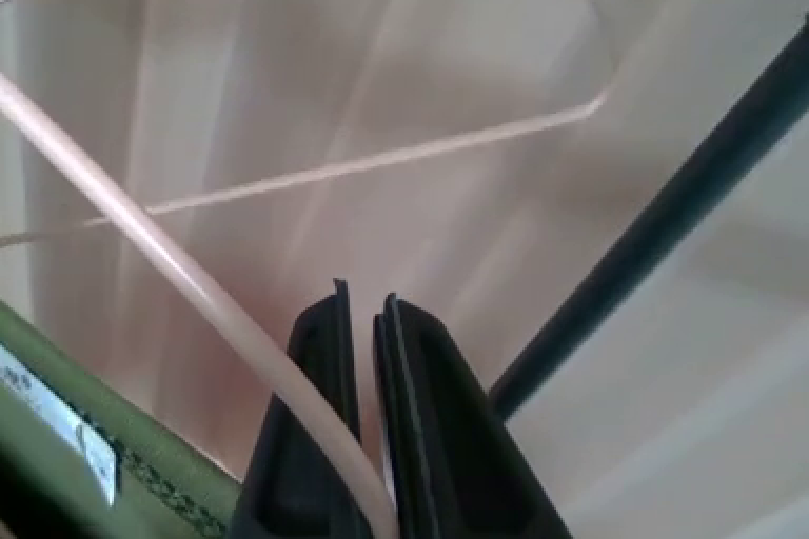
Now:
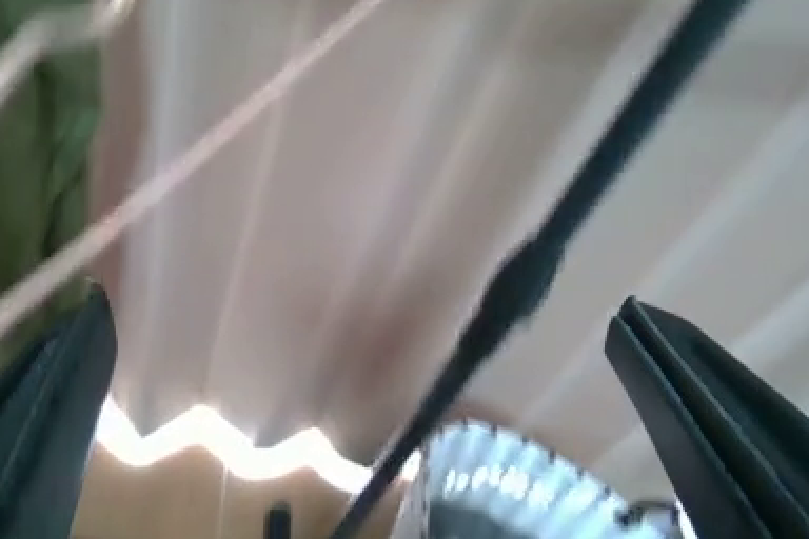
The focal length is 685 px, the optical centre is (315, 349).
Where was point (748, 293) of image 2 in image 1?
[753, 484]
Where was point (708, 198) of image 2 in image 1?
[719, 380]
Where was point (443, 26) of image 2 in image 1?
[461, 164]
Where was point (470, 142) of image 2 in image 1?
[480, 276]
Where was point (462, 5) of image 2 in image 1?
[482, 148]
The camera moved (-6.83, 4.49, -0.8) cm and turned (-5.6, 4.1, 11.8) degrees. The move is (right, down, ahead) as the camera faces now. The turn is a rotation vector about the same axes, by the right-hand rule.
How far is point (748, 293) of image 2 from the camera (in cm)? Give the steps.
In image 1: (753, 484)
Lens distortion: small
With the camera's turn undone = (753, 484) rotated by (5.6, -4.1, -11.8) degrees = (695, 329)
Shift in x = 695 - 748 = -53 px
Pixels from centre = 695 - 315 = 380 px
Depth = (focal length · move right - pixels from centre · move ahead) / shift = (685 · (-6.83) - 380 · (-0.8)) / (-53) = (-4678.55 - (-304)) / (-53) = -4374.55 / (-53) = 82.5 cm
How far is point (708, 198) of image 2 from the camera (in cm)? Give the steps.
In image 1: (719, 380)
Lens distortion: small
With the camera's turn undone = (719, 380) rotated by (5.6, -4.1, -11.8) degrees = (649, 238)
Shift in x = 649 - 708 = -59 px
Pixels from centre = 649 - 315 = 334 px
Depth = (focal length · move right - pixels from centre · move ahead) / shift = (685 · (-6.83) - 334 · (-0.8)) / (-59) = (-4678.55 - (-267.2)) / (-59) = -4411.35 / (-59) = 74.8 cm
